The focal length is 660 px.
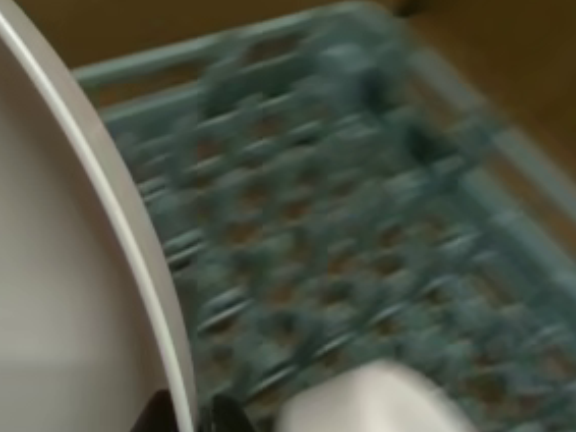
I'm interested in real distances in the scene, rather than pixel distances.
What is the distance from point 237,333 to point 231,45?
212 millimetres

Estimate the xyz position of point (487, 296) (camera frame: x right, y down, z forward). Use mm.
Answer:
(139, 57, 497)

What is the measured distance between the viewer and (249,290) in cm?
44.4

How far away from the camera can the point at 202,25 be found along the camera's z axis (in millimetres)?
565

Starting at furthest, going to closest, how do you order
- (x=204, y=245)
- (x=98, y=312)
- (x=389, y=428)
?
(x=204, y=245) > (x=389, y=428) > (x=98, y=312)

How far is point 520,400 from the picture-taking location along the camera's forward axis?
1.489 ft

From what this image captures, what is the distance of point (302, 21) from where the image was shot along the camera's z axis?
523mm

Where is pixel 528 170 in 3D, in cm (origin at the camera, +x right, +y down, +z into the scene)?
(17.0, -3.4, 50.5)

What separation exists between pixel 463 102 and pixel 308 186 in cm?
13.2

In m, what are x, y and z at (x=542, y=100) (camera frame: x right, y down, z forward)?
(0.241, -0.112, 0.671)

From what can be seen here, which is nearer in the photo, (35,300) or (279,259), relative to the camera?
(35,300)

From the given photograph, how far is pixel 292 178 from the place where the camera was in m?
0.505

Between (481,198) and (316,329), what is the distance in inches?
6.80

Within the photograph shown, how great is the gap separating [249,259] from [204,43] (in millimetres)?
159

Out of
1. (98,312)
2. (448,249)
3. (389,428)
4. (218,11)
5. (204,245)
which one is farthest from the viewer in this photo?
(218,11)

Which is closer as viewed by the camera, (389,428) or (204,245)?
(389,428)

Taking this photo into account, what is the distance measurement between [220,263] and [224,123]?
117 mm

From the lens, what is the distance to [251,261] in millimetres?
455

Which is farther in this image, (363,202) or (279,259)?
(363,202)

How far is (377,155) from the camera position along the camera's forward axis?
0.541 metres

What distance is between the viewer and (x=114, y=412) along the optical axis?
0.121 m

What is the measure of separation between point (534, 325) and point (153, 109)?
1.011ft

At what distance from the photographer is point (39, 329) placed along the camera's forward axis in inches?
4.88
